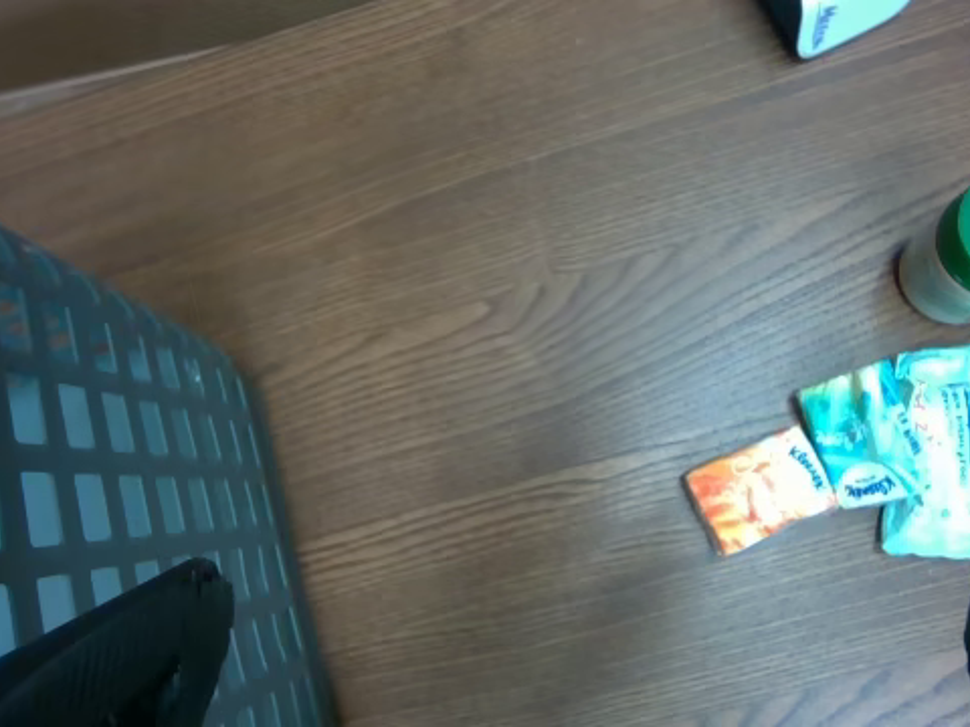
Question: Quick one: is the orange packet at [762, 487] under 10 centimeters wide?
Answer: yes

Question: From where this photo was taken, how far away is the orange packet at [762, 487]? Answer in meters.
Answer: approx. 0.374 meters

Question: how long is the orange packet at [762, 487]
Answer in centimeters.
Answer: approx. 7.5 centimeters

